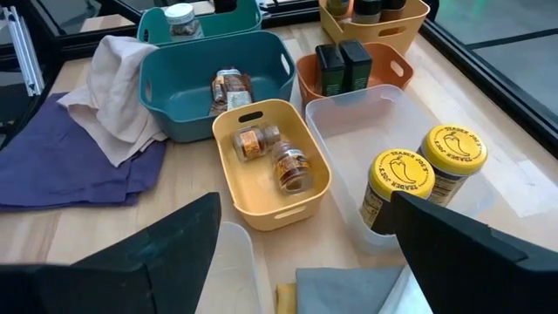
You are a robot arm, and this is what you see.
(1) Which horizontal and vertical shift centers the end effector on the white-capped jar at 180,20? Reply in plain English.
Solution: Roughly 0.16 m left and 0.10 m up.
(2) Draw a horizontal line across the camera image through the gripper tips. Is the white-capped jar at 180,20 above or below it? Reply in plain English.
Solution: The white-capped jar at 180,20 appears above the gripper tips in the camera image.
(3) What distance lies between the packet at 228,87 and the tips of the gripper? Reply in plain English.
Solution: Something like 0.37 m.
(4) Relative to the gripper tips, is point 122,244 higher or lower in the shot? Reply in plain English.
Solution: Point 122,244 is lower in the shot.
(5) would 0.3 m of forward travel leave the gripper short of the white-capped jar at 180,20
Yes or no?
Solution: yes
